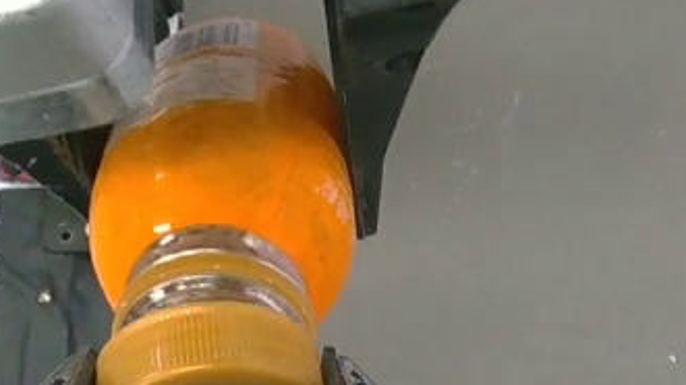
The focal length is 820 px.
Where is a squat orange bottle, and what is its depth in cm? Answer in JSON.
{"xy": [220, 214], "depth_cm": 16.8}
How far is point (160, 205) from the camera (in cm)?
17.0
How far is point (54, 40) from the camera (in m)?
0.078
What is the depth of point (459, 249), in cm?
49.0
